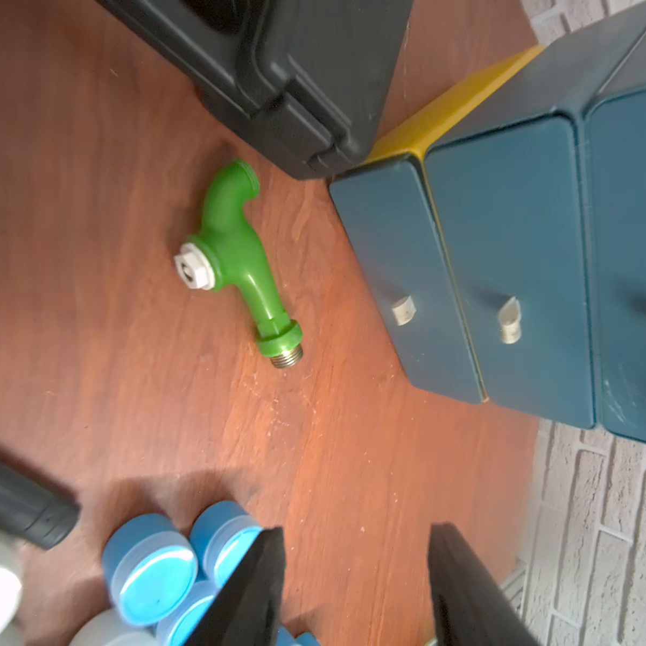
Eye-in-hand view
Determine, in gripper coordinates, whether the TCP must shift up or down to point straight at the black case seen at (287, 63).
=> up
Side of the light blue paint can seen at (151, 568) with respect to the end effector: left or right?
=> left
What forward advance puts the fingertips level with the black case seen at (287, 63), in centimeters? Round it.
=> approx. 11cm
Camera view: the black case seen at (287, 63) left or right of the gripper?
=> left
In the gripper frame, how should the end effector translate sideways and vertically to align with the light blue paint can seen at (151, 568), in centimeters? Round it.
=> 9cm to the left, 7cm down
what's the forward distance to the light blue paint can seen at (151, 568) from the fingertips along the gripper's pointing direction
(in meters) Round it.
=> approx. 0.04m
